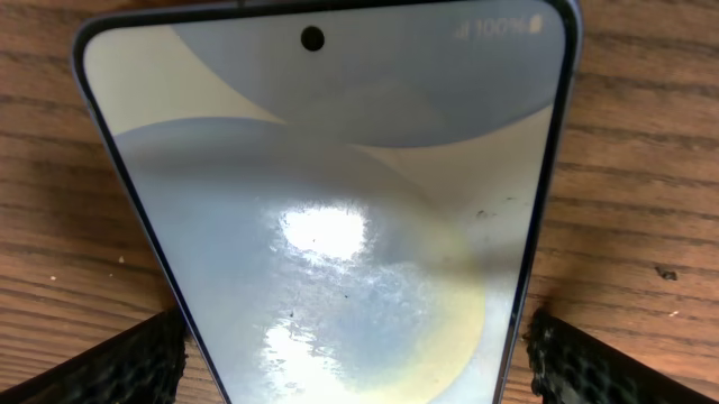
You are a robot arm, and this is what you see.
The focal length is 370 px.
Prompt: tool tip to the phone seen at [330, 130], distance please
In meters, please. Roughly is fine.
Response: 0.06

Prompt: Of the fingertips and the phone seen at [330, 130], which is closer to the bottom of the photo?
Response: the fingertips

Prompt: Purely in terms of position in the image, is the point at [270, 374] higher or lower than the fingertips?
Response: lower

